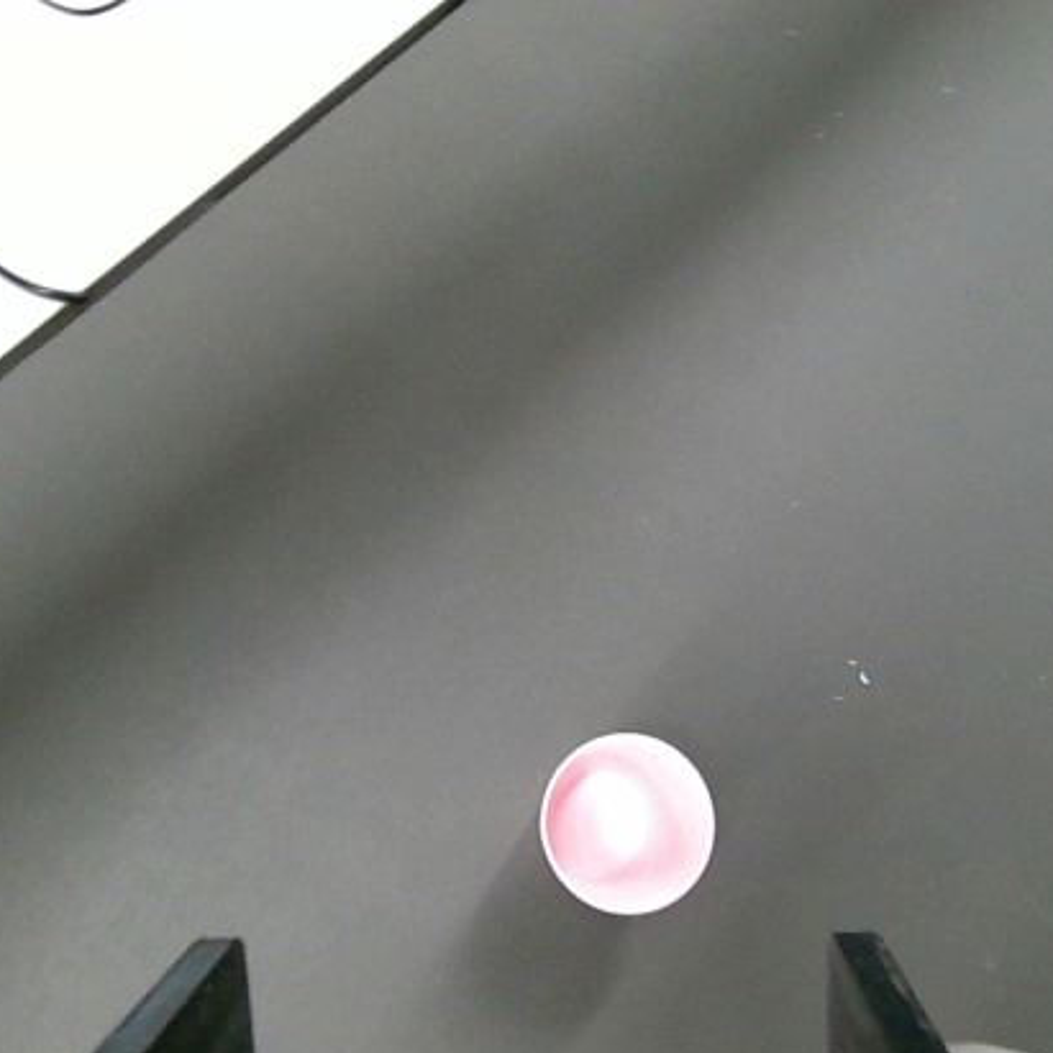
[INFO] the pink cup @ x=628, y=818 width estimate (metres): 0.08
[INFO] distance camera to the pink cup @ x=628, y=818 (metres): 0.45
